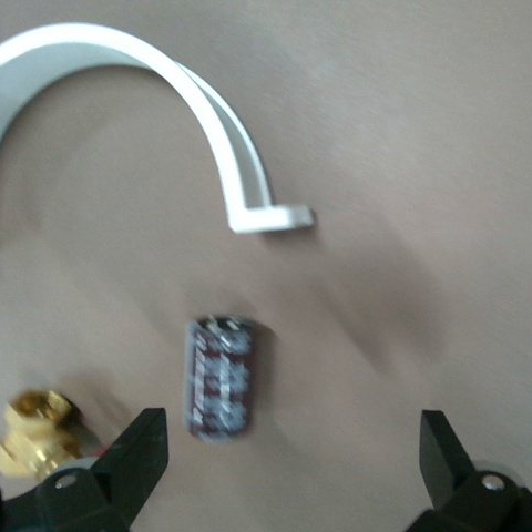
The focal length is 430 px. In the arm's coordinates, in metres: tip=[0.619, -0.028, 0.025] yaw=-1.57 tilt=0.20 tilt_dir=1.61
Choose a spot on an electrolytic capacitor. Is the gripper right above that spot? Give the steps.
Electrolytic capacitor: pixel (223, 376)
Where the gripper would land: (310, 403)
Gap right in the image ≈ -0.029 m
Gap up in the image ≈ 0.020 m
Image right, in the arm's axes = (cos(yaw), sin(yaw)) = (cos(-1.57), sin(-1.57)) = (0.001, -1.000)
Image up, in the arm's axes = (-sin(yaw), cos(yaw)) = (1.000, 0.001)
Move = gap right × image right + gap up × image up = -0.029 × (0.001, -1.000) + 0.020 × (1.000, 0.001) = (0.020, 0.029) m
Goal = tip + move = (0.619, -0.028) + (0.020, 0.029) = (0.639, 0.001) m
Distance to move = √(0.020² + 0.029²) = 0.035 m
Lined up (within 0.02 m)? 0.035 ≥ 0.02, so no
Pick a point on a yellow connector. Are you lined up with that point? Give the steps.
Yellow connector: pixel (34, 428)
Where the gripper would land: (310, 403)
Gap right in the image ≈ -0.132 m
Gap up in the image ≈ -0.014 m
Image right, in the arm's axes = (cos(yaw), sin(yaw)) = (cos(-1.57), sin(-1.57)) = (0.001, -1.000)
Image up, in the arm's axes = (-sin(yaw), cos(yaw)) = (1.000, 0.001)
Move = gap right × image right + gap up × image up = -0.132 × (0.001, -1.000) + (-0.014) × (1.000, 0.001) = (-0.014, 0.132) m
Goal = tip + move = (0.619, -0.028) + (-0.014, 0.132) = (0.605, 0.104) m
Distance to move = √((-0.014)² + 0.132²) = 0.133 m
Lined up (within 0.02 m)? 0.133 ≥ 0.02, so no
